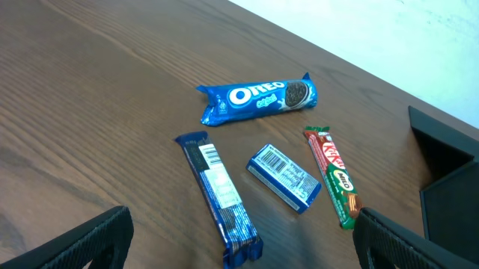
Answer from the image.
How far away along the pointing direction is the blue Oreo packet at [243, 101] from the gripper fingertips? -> 21.5 cm.
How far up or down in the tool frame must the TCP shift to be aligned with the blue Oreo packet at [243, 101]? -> Down: 2.2 cm.
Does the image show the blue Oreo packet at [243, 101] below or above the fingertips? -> Above.
